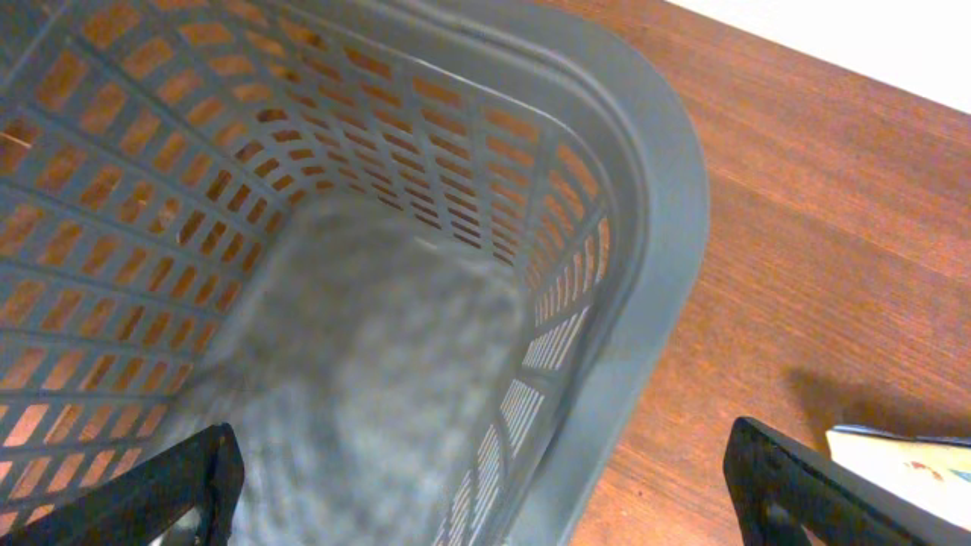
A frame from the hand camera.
<question>Please give the horizontal and the vertical move that line up the jaws with the grey plastic basket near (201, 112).</question>
<answer>17.5 cm left / 2.9 cm up.</answer>
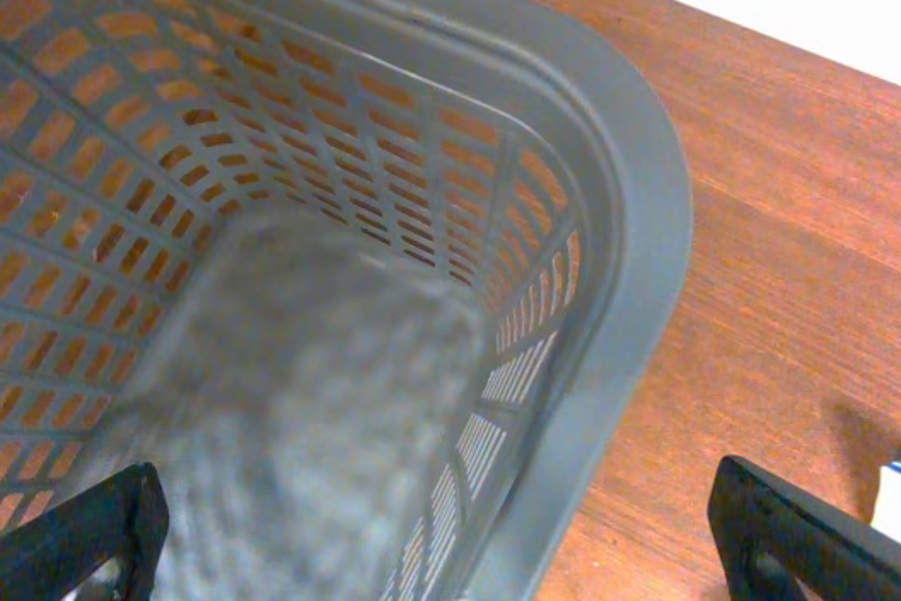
<question>Please give the horizontal and the vertical move that line up the jaws with the grey plastic basket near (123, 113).</question>
<answer>17.3 cm left / 2.9 cm up.</answer>
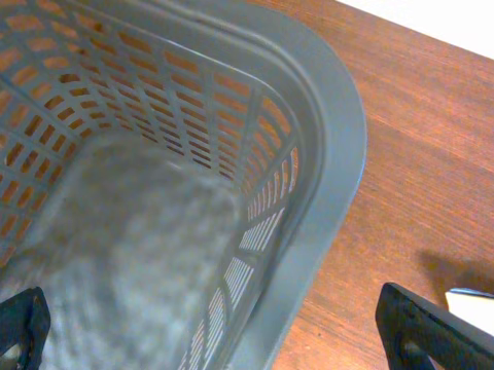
<question>Please give the horizontal and the vertical move that line up the jaws with the grey plastic basket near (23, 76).</question>
<answer>17.4 cm left / 2.9 cm up.</answer>
